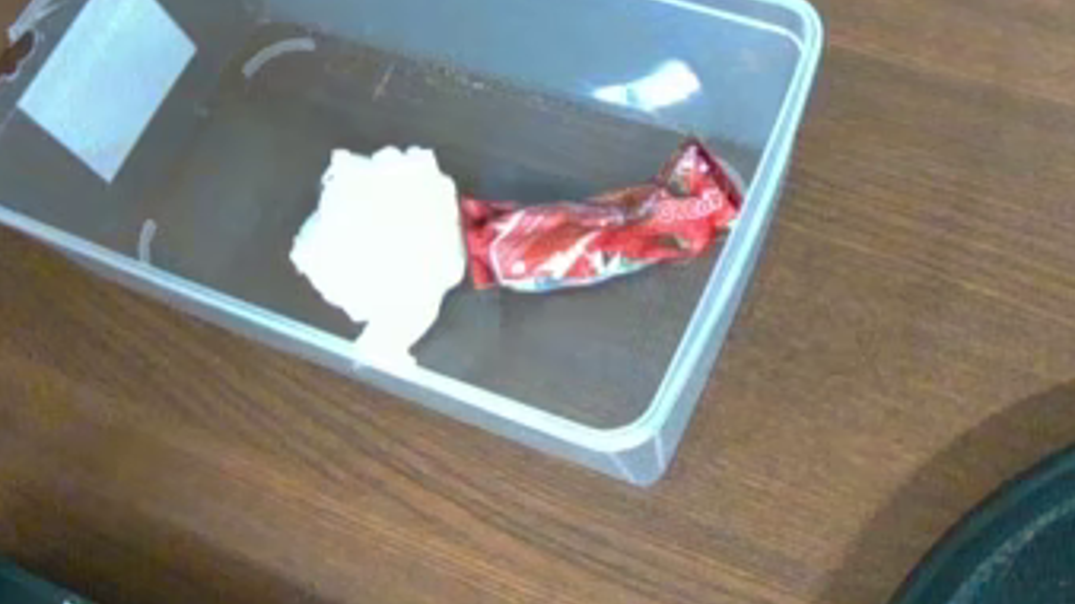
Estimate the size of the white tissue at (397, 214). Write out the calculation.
True size ≈ 7.8 cm
Opposite edges: (354, 317), (425, 150)
Size in the image = √((425 − 354)² + (317 − 150)²) = 181 px
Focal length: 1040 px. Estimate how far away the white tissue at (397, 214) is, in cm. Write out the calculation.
Depth = focal length × true size / size in the image = 1040 × 7.8 / 181 = 44.8 cm
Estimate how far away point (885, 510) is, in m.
0.401
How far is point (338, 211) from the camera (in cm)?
45.1
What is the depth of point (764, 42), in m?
0.398
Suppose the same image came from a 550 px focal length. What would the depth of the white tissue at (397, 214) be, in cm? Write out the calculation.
Depth = focal length × true size / size in the image = 550 × 7.8 / 181 = 23.7 cm
